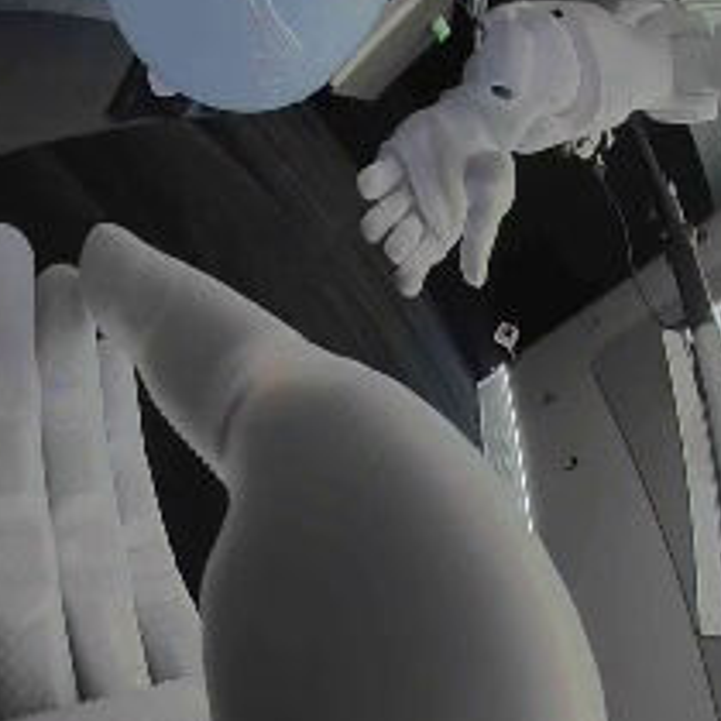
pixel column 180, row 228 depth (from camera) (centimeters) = 104.0
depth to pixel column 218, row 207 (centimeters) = 122.7
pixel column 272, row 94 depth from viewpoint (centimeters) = 25.6
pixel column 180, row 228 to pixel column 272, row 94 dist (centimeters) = 87.9
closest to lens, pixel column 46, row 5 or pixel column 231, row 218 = pixel column 46, row 5
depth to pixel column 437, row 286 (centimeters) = 267.2
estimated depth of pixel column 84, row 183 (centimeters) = 82.9
